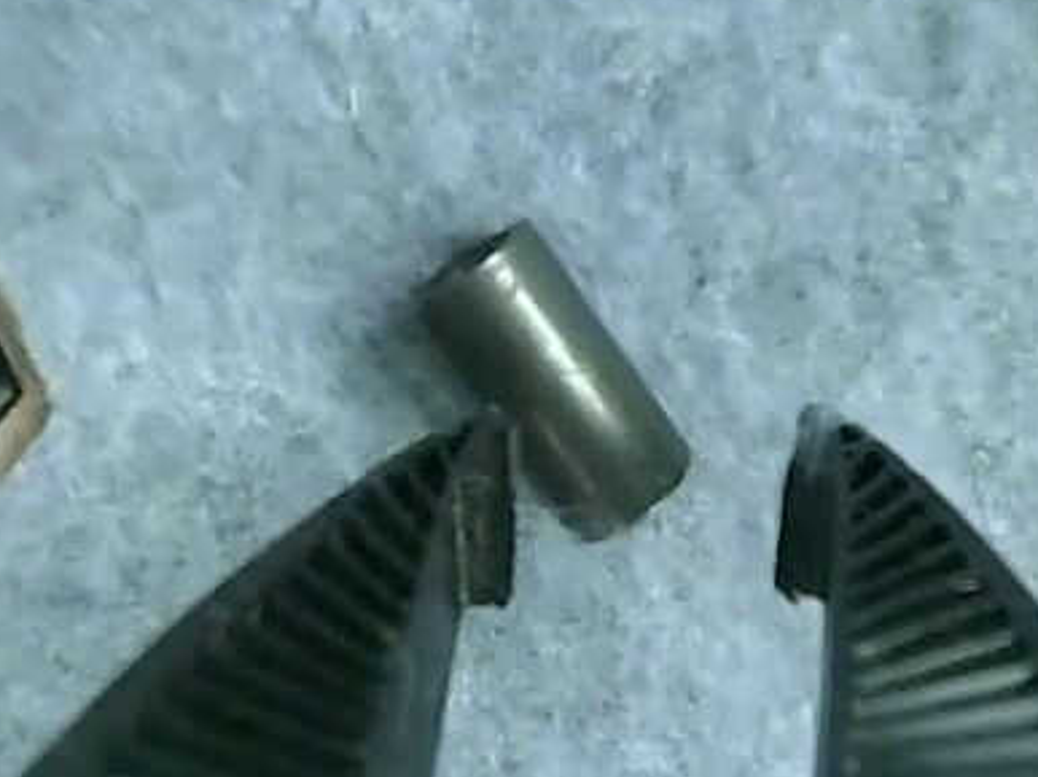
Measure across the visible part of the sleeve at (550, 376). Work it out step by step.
Real size ≈ 3.6 cm
Endpoints: (460, 250), (647, 512)
Apparent size = sqrt((647 - 460)^2 + (512 - 250)^2) = 322 px
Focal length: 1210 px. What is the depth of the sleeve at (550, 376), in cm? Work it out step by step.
Distance from the camera = focal length * real size / apparent size = 1210 * 3.6 / 322 = 13.5 cm
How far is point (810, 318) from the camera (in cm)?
14.9
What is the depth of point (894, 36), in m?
0.144
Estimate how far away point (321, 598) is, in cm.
9.7
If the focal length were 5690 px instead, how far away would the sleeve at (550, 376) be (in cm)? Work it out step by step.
Distance from the camera = focal length * real size / apparent size = 5690 * 3.6 / 322 = 63.6 cm
